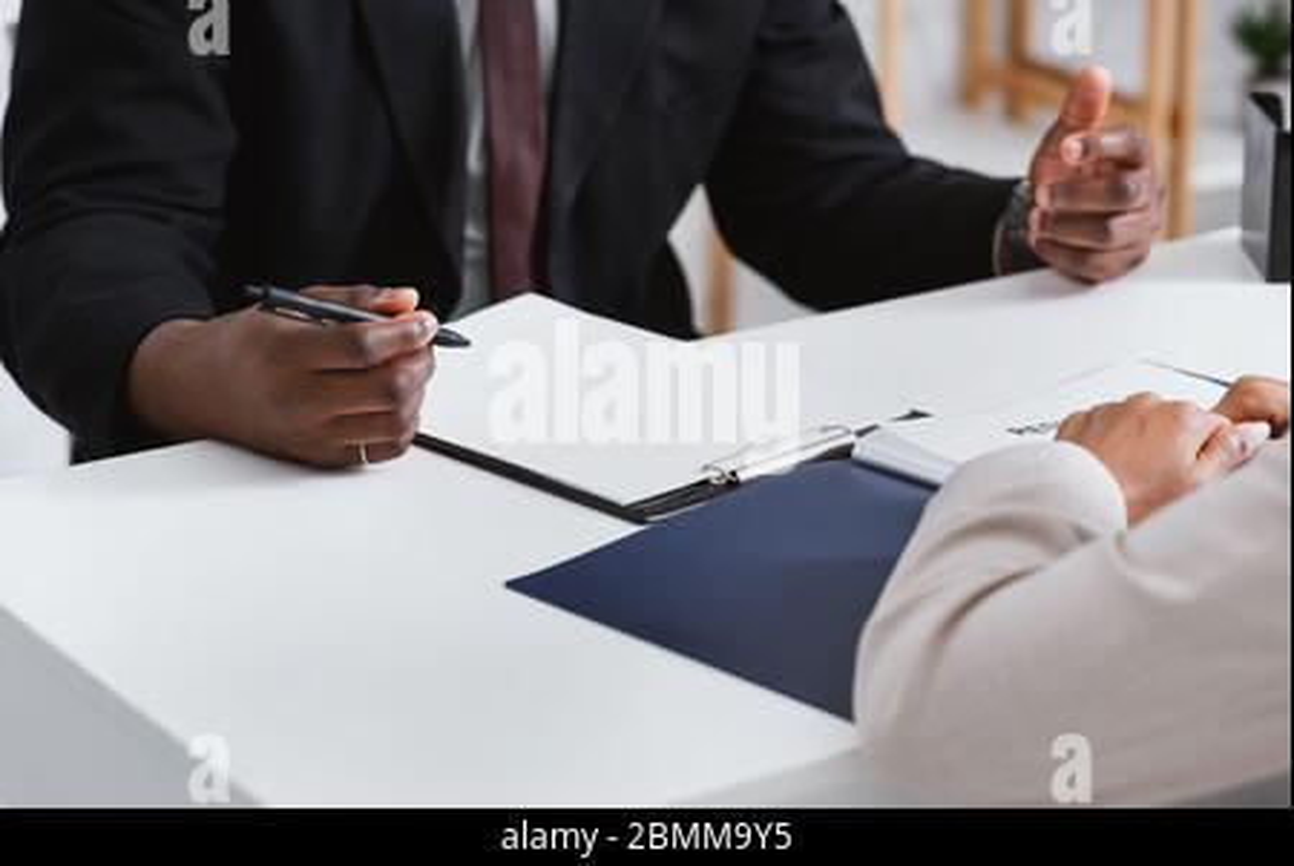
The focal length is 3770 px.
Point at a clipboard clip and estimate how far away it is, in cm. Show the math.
Location: (780, 456)
Endpoints: (705, 476), (858, 435)
Size in the image = sqrt((858 - 705)^2 + (476 - 435)^2) = 158 px
Actual size ≈ 8.1 cm
Depth = focal length * actual size / size in the image = 3770 * 8.1 / 158 = 193.3 cm
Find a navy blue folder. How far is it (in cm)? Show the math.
Location: (757, 579)
Endpoints: (513, 588), (901, 550)
Size in the image = sqrt((901 - 513)^2 + (588 - 550)^2) = 390 px
Actual size ≈ 18.4 cm
Depth = focal length * actual size / size in the image = 3770 * 18.4 / 390 = 177.9 cm
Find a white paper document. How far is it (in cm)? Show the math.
Location: (625, 401)
Endpoints: (429, 389), (901, 412)
Size in the image = sqrt((901 - 429)^2 + (412 - 389)^2) = 473 px
Actual size ≈ 25.5 cm
Depth = focal length * actual size / size in the image = 3770 * 25.5 / 473 = 203.2 cm
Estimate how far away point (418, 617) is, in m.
1.76
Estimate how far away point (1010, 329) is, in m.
2.20
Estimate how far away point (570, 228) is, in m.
2.45
